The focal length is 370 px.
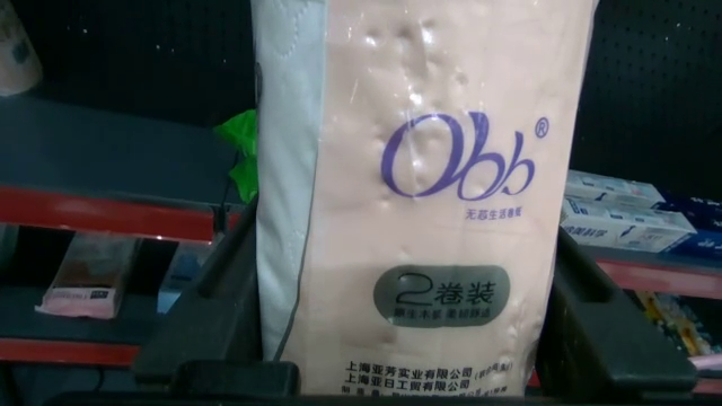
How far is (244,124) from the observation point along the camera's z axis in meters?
0.335

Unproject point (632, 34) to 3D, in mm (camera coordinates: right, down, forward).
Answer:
(431, -267, 580)

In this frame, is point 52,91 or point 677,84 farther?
point 677,84

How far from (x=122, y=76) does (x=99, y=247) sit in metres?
0.390

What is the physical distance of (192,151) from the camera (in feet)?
1.489

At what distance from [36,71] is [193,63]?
18.6cm

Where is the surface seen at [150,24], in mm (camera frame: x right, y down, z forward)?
(-289, -249, 511)

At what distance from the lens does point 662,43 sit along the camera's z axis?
59.3 centimetres

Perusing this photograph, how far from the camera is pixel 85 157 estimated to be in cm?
41.1

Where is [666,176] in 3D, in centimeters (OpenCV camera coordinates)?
(63.1, -5.5, 75.6)

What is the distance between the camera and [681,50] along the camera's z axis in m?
0.604

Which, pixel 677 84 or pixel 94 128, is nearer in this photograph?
pixel 94 128

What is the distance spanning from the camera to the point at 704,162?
76.3 cm

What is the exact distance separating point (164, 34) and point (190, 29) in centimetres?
3.6

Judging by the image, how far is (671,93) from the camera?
25.63 inches

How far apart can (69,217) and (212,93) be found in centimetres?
24.8

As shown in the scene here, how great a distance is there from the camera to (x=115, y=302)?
0.688m

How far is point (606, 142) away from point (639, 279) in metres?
0.317

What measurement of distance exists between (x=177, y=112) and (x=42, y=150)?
15.1cm

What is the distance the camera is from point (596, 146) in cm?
70.4

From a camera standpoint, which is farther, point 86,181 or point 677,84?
point 677,84
